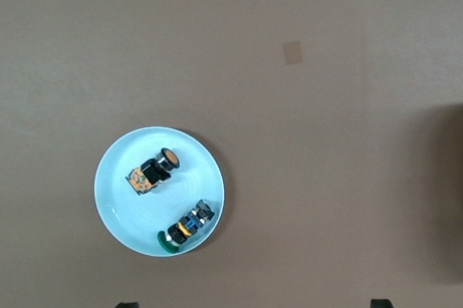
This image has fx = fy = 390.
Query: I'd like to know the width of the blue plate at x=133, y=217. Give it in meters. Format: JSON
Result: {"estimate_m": 0.186}
